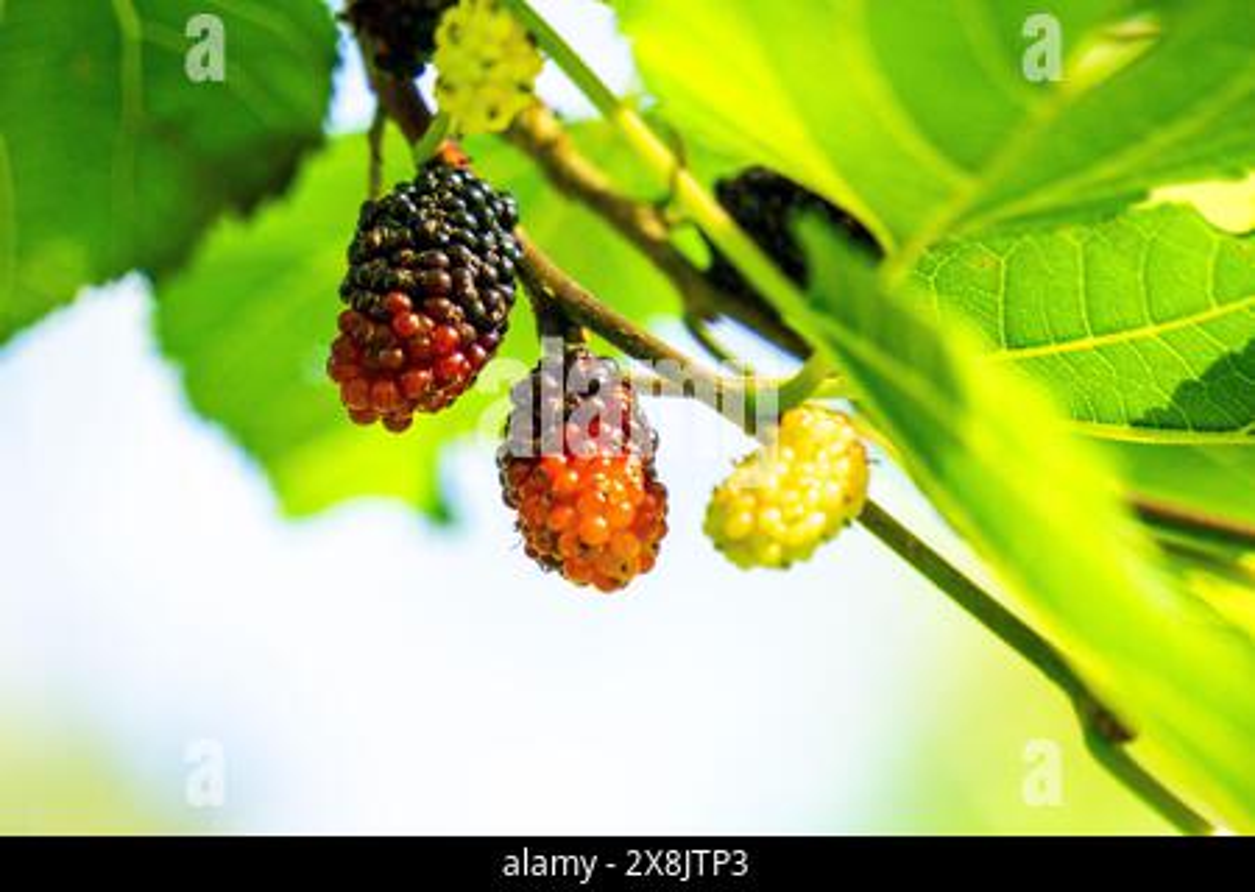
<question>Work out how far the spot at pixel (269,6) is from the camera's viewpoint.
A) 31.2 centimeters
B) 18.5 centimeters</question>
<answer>A</answer>
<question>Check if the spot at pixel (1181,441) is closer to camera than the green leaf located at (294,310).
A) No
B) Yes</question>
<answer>B</answer>
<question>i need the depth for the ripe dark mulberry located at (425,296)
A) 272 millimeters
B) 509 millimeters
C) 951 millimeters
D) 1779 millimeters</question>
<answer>A</answer>
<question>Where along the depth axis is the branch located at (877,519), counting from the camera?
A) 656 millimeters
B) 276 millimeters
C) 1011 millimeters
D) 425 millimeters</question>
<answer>B</answer>
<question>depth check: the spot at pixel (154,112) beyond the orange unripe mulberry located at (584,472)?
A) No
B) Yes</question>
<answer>B</answer>
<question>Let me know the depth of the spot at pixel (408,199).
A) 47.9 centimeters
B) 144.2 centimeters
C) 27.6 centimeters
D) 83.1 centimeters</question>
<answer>C</answer>
